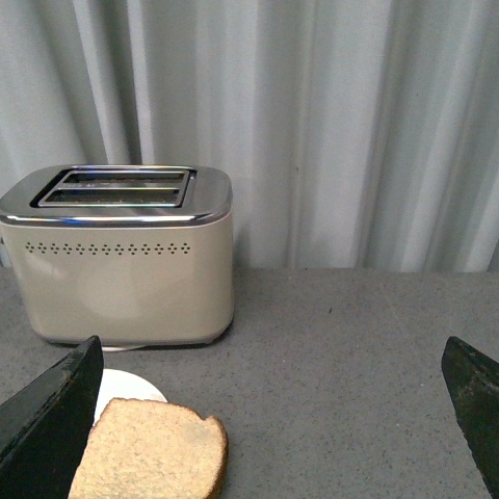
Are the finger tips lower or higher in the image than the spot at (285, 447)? higher
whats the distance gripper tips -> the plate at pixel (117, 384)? around 38.1 cm
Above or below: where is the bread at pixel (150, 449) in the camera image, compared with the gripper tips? below
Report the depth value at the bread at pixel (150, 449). around 36.0 cm
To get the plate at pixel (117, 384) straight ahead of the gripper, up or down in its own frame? down
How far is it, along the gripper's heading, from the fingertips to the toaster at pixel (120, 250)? around 29.0 cm
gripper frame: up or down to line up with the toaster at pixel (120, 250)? down
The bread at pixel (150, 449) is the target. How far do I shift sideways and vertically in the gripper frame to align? left 7.8 cm, then down 25.8 cm
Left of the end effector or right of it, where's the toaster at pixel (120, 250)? left
